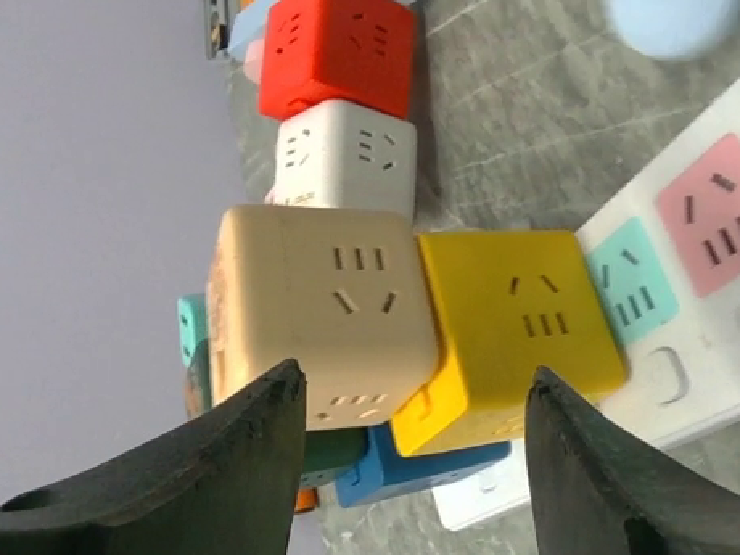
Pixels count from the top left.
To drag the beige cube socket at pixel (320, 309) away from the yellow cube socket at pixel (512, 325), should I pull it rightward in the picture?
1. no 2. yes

1. no

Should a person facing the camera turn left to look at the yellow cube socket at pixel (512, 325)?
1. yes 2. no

1. yes

